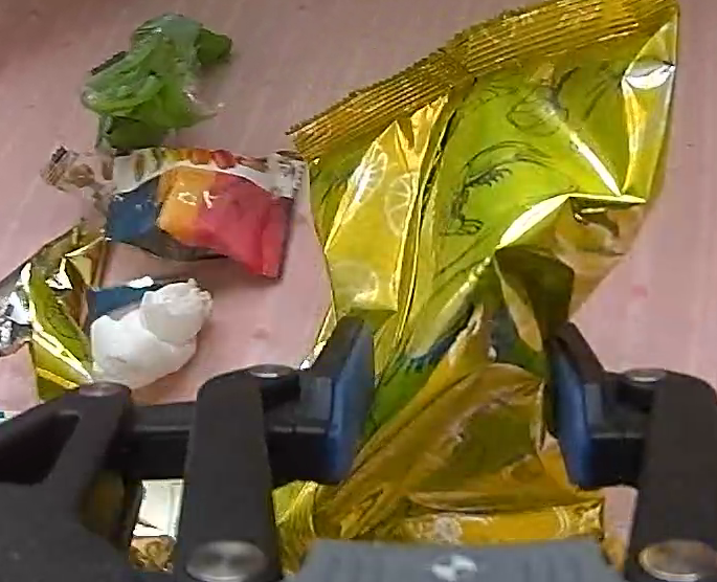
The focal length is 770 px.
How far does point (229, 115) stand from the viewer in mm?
355

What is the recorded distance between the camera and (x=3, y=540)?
2.45 inches

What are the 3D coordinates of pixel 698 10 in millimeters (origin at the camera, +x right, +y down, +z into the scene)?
(134, -109, 274)

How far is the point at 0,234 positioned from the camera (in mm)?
389

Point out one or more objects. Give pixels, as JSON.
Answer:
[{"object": "gold snack bag", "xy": [518, 206]}]

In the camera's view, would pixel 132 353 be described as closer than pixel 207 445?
No

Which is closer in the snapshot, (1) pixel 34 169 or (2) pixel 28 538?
(2) pixel 28 538

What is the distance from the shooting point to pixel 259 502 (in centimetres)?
7.2

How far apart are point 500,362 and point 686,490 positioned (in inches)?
2.36

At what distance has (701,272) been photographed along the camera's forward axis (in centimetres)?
23.2

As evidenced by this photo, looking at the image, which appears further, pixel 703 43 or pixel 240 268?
pixel 240 268

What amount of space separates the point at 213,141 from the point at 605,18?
0.256 m

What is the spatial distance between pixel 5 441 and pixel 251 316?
21.7 centimetres

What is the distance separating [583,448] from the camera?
0.094m

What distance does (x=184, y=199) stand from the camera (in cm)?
29.3

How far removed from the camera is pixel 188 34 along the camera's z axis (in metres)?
0.321

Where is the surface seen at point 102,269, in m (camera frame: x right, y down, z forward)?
(-0.113, -0.006, 0.332)

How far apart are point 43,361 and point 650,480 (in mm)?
269
